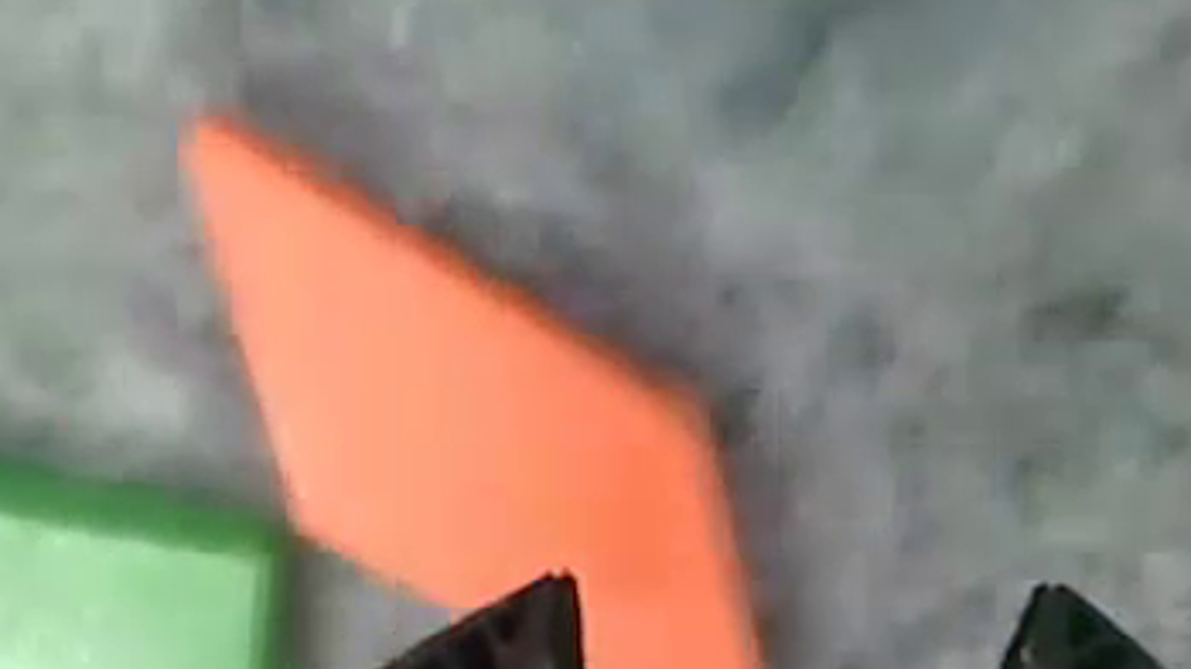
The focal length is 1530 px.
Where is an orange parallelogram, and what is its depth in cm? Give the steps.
Position in the image: (472, 442)
Opposite edges: (406, 585), (564, 322)
Size in pixels = sqrt((564 - 406)^2 + (585 - 322)^2) = 307 px
Actual size: about 2.6 cm
Distance from the camera = focal length * actual size / size in pixels = 1530 * 2.6 / 307 = 13.0 cm
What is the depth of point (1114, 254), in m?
0.13
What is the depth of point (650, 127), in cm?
12.7
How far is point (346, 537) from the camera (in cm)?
12.9
